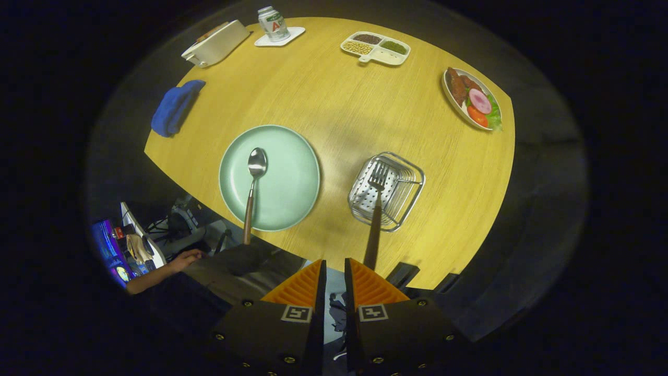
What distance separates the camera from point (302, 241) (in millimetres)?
326

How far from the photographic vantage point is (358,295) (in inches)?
3.44

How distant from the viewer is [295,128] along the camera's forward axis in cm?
29.8

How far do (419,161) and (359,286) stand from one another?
28.5 centimetres

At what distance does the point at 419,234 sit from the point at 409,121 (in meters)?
0.264

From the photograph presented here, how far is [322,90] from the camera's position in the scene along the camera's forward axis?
0.934ft

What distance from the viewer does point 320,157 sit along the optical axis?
0.306 meters

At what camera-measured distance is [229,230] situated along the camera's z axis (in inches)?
41.56

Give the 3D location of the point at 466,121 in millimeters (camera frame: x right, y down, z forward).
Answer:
(296, -193, 276)

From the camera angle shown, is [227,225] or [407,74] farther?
[227,225]

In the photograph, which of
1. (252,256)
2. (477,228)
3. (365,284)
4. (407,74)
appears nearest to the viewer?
(365,284)

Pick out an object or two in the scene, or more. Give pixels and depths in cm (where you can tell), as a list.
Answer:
- wire cutlery holder (386, 191)
- table (339, 104): 28.9 cm
- spoon (252, 188): 29.7 cm
- green plate (269, 177): 30.5 cm

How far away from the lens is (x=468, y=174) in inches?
11.63

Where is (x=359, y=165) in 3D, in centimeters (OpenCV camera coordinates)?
(3.9, -6.2, 30.6)

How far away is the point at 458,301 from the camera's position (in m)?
0.372

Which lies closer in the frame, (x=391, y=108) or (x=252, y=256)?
(x=391, y=108)

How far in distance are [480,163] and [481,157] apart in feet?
0.056

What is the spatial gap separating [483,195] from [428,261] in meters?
0.226
